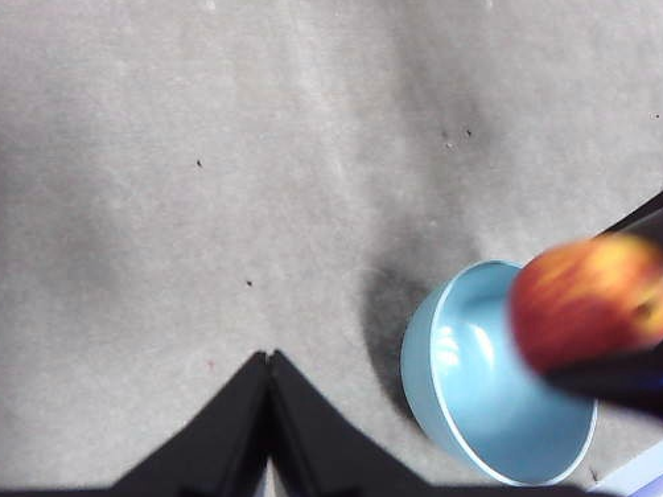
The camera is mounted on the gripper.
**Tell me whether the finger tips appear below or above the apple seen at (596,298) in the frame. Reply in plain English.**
The finger tips appear below the apple seen at (596,298) in the frame.

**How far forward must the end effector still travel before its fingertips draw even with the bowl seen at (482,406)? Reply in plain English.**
Moving straight along its axis, the tool tip reaches the level of the bowl seen at (482,406) after 212 millimeters.

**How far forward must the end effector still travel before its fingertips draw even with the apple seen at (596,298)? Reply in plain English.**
Moving straight along its axis, the tool tip reaches the level of the apple seen at (596,298) after 89 millimeters.

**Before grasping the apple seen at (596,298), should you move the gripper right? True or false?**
True.

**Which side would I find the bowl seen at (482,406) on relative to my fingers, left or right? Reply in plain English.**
The bowl seen at (482,406) lies to the gripper's right.

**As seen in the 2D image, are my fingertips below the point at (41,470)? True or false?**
False.

